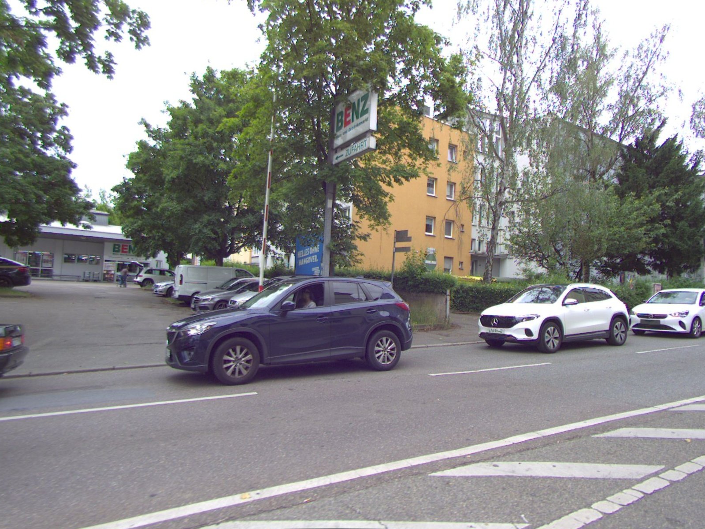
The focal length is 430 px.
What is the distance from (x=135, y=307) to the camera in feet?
55.9

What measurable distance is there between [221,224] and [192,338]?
16.6m

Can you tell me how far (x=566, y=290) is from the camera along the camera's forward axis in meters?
11.5

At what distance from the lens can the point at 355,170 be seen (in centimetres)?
1182

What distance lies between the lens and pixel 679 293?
15.8 metres

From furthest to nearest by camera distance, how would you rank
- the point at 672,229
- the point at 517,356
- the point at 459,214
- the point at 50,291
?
the point at 459,214
the point at 672,229
the point at 50,291
the point at 517,356

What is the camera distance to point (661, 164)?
24.0 m

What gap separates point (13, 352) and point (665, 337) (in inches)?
600

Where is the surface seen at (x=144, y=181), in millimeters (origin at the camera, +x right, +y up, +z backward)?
(-10883, 4170, -22371)

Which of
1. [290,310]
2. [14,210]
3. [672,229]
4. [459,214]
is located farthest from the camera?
[459,214]

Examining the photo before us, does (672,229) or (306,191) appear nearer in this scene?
(306,191)

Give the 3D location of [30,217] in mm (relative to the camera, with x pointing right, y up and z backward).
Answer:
(-14497, 2008, -19056)

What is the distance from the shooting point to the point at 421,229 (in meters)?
31.2

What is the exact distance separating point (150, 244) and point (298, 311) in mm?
26551

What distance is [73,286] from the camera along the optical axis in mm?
25928

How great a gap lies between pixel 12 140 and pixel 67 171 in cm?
468

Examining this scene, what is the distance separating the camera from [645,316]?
13705 mm

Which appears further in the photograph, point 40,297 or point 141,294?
point 141,294

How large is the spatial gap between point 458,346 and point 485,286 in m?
7.88

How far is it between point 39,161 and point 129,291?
922cm

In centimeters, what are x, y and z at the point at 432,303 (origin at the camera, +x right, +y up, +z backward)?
(269, -127, -1476)

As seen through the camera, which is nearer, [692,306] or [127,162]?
[692,306]

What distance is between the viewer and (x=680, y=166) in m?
24.1
